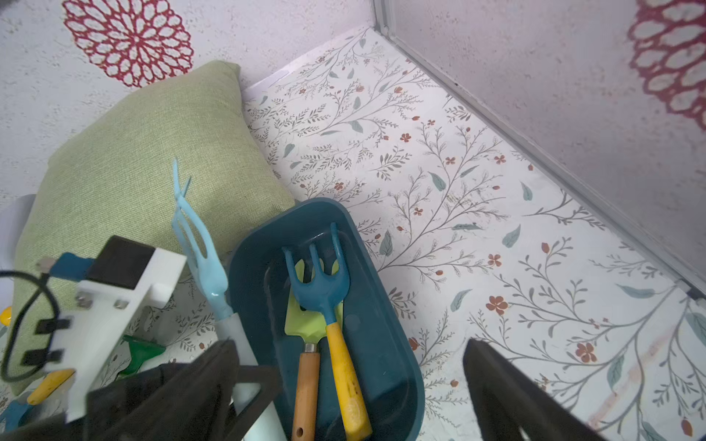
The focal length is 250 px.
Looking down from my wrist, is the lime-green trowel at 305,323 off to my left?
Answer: Yes.
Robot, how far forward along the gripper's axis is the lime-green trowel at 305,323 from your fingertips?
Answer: Approx. 14.8 centimetres.
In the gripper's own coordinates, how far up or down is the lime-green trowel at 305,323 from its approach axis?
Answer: Down 15.2 centimetres.
